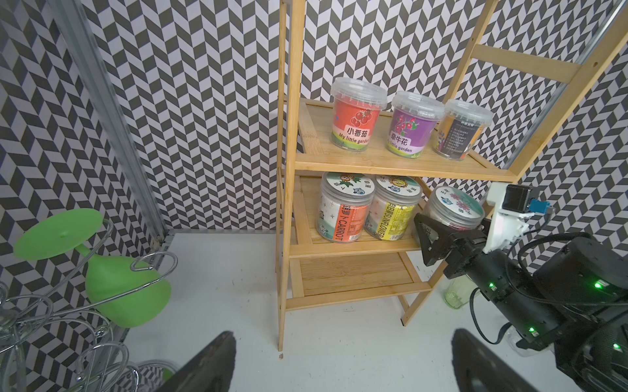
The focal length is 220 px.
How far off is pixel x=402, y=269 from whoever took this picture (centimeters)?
51.9 cm.

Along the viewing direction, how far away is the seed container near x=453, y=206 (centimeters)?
Looks like 34.2 cm.

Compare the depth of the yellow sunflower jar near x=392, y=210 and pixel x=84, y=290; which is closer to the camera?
The nearer one is the yellow sunflower jar near x=392, y=210.

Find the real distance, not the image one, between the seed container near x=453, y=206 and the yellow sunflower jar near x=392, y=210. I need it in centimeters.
9.1 cm

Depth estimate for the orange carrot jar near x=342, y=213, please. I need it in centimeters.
Somewhere near 32.0 cm.

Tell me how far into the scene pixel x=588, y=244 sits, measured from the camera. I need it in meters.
I'd estimate 0.217 m.

